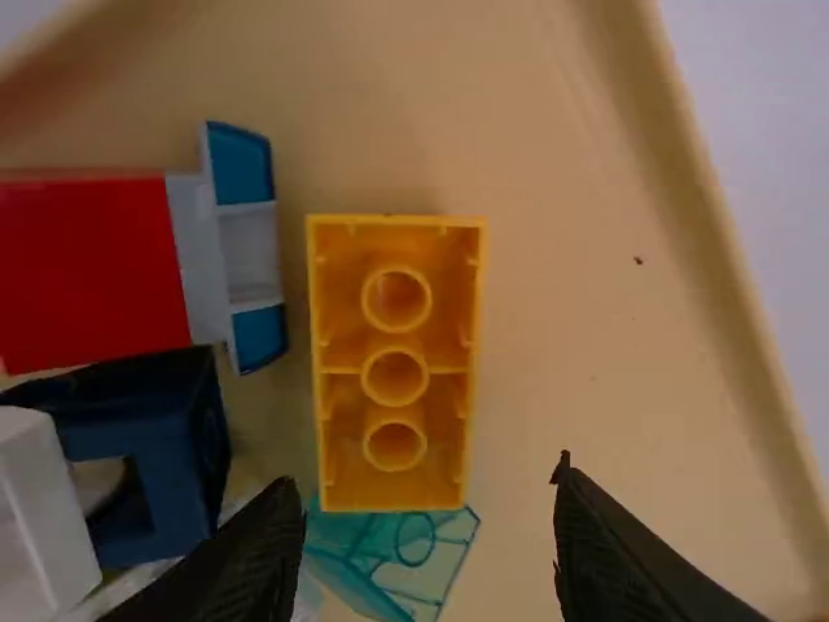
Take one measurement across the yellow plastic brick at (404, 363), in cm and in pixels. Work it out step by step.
Physical size ≈ 3.2 cm
Endpoints: (314, 363), (476, 363)
Apparent size = 476 - 314 = 162 px
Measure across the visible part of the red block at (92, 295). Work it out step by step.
Physical size ≈ 3.2 cm
Endpoints: (89, 179), (95, 361)
Apparent size = sqrt((95 - 89)^2 + (361 - 179)^2) = 182 px
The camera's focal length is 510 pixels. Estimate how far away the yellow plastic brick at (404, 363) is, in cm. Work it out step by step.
Depth = focal length * physical size / apparent size = 510 * 3.2 / 162 = 10.1 cm
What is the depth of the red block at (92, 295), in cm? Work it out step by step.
Depth = focal length * physical size / apparent size = 510 * 3.2 / 182 = 9.0 cm
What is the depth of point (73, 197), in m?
0.085
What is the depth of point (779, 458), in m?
0.142
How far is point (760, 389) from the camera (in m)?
0.133
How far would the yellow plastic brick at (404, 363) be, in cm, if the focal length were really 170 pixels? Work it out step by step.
Depth = focal length * physical size / apparent size = 170 * 3.2 / 162 = 3.4 cm
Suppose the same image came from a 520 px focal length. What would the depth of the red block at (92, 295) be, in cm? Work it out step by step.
Depth = focal length * physical size / apparent size = 520 * 3.2 / 182 = 9.1 cm
